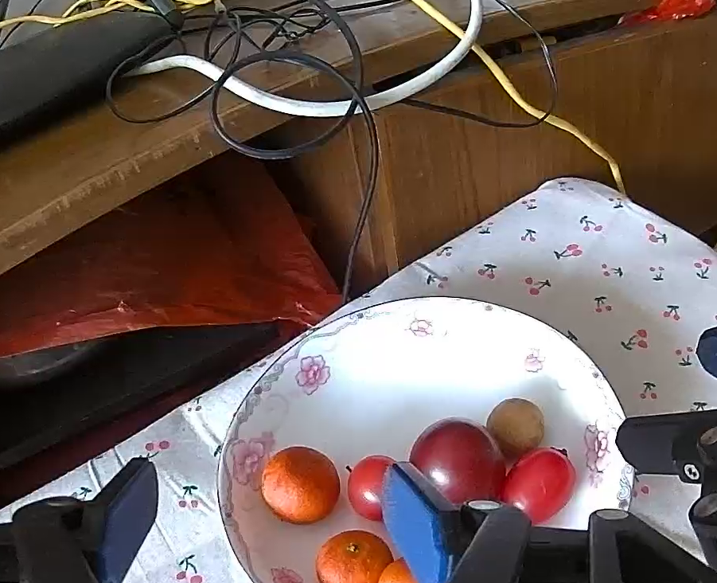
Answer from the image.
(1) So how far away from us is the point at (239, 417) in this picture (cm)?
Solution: roughly 26.3 centimetres
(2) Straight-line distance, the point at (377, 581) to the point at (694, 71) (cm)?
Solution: roughly 45.4 centimetres
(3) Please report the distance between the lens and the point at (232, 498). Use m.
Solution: roughly 0.235 metres
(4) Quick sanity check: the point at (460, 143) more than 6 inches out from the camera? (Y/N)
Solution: Y
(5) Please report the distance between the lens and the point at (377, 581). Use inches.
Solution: roughly 7.9 inches
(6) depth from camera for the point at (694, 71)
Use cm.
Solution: roughly 41.3 centimetres
